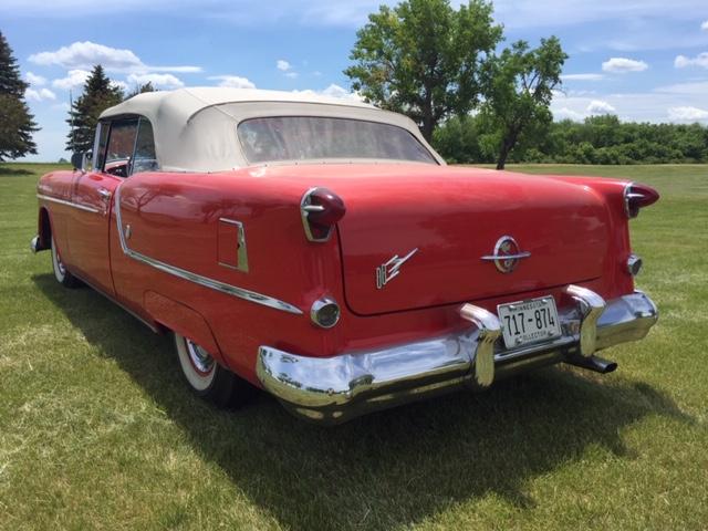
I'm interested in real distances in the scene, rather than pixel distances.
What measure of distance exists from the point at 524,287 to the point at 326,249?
0.98 metres

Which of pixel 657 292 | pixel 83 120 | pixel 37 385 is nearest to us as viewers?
pixel 37 385

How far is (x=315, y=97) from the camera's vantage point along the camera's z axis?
401 cm

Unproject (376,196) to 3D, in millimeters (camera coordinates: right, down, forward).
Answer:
(86, -262, 2396)

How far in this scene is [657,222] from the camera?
40.2ft

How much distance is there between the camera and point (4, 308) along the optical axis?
5.20 metres

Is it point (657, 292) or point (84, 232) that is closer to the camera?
point (84, 232)

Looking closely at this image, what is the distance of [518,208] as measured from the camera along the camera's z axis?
106 inches

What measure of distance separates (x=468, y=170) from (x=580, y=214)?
0.56m

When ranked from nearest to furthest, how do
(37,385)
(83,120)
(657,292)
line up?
1. (37,385)
2. (657,292)
3. (83,120)

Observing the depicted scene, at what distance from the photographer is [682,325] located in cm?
469

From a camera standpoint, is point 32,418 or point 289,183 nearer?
point 289,183

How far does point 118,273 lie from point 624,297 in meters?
2.84

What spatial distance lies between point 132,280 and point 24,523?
61.5 inches

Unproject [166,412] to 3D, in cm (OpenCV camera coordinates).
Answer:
(-94, 73, 317)

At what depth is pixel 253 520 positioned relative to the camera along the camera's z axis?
7.48 ft

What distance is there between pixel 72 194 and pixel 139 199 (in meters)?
1.60

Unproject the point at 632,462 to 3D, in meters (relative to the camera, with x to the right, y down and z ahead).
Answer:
(1.17, 0.83, 2.66)

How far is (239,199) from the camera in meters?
2.50

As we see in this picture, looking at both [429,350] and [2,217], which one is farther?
[2,217]

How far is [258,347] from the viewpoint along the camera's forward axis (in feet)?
7.93

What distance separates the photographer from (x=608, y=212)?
10.1ft

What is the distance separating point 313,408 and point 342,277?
1.56ft
